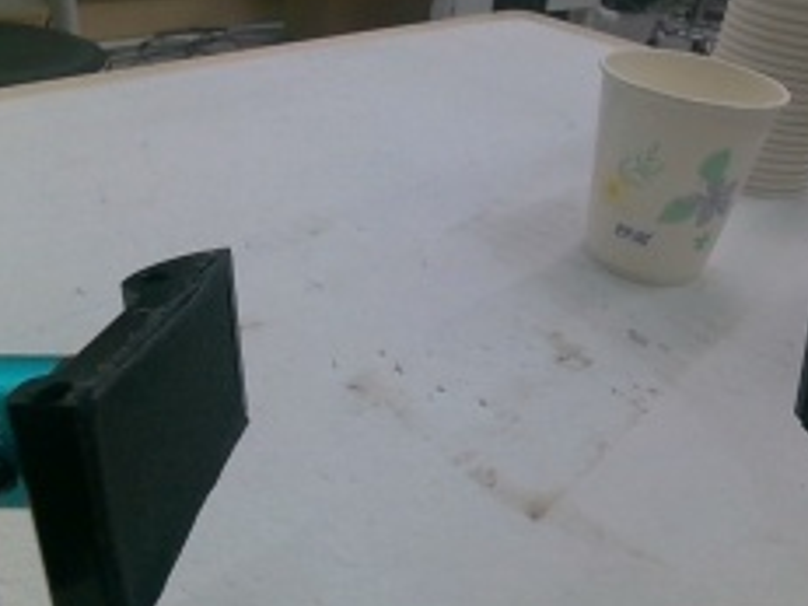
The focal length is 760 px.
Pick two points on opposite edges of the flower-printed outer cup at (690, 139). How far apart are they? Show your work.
Physical size ≈ 9.7 cm
Endpoints: (676, 281), (698, 58)
Size in the image = √((698 - 676)² + (281 - 58)²) = 224 px
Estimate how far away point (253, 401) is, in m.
0.230
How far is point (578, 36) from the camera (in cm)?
67.7
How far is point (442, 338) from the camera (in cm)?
26.8
